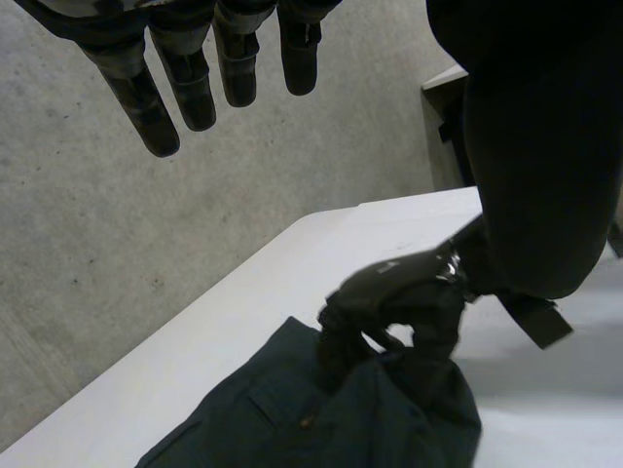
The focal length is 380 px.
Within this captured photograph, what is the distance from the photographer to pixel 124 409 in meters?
0.498

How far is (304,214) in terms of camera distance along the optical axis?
1035 mm

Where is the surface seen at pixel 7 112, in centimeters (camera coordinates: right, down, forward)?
(-44.8, -18.3, 55.7)

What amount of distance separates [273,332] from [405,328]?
0.189 m

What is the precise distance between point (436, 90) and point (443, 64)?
0.673 feet

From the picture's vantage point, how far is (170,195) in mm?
743

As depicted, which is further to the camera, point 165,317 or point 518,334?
point 165,317

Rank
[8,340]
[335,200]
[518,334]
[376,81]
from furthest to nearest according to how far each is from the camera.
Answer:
[376,81] > [335,200] > [8,340] > [518,334]

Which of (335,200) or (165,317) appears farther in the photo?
(335,200)

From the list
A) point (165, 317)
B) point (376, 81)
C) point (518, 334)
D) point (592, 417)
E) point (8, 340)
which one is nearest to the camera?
point (592, 417)

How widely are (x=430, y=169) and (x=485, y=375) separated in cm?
147.4

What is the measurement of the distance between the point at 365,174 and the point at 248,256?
577 mm

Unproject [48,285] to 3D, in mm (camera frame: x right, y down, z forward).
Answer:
(-405, 73, 580)

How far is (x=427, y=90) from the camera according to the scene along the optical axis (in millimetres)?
1716

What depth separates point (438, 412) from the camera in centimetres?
27.5

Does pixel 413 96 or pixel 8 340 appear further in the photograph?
pixel 413 96

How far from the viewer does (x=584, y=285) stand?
384mm

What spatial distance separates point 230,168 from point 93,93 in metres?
0.296

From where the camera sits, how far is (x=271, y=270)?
2.443 feet

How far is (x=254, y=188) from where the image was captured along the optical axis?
0.908 m

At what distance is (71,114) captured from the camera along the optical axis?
620 millimetres

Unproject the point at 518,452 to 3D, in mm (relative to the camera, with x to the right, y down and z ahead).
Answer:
(141, 147, 258)

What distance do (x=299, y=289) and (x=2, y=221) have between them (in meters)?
0.444
